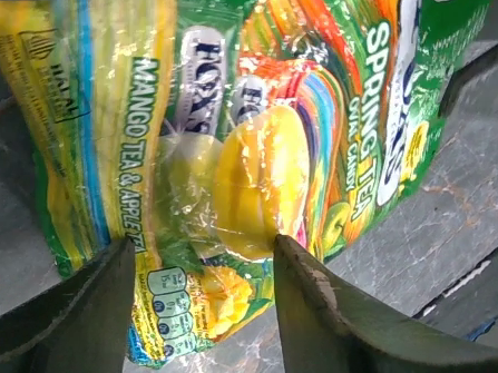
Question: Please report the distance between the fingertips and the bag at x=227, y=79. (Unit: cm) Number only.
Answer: 5.7

